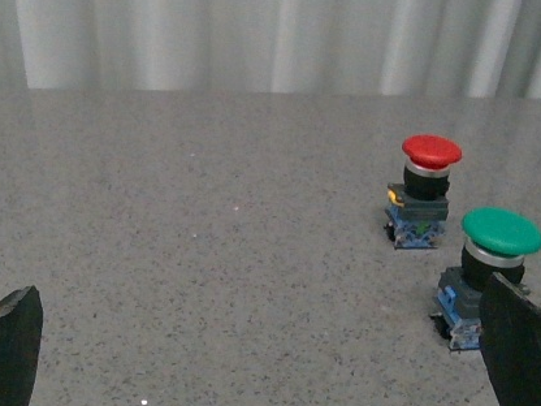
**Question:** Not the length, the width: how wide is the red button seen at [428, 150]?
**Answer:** 1.4in

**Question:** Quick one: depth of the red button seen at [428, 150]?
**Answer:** 13.5in

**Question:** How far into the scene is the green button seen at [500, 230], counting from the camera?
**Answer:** 10.5in

